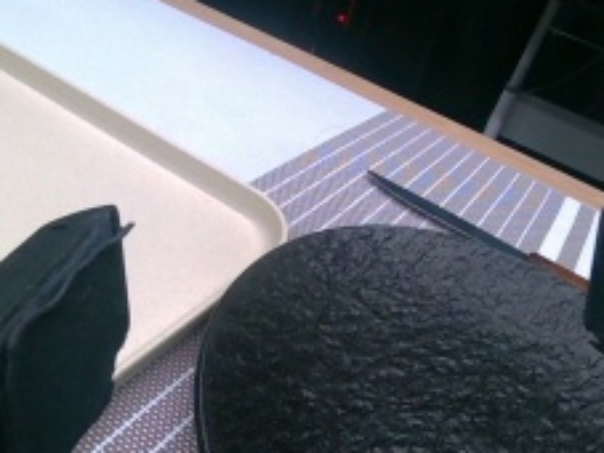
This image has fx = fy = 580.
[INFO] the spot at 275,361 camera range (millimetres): 202
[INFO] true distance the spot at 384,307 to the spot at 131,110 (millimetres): 206
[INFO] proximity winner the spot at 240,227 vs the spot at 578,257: spot at 240,227
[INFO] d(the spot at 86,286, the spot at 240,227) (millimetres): 202
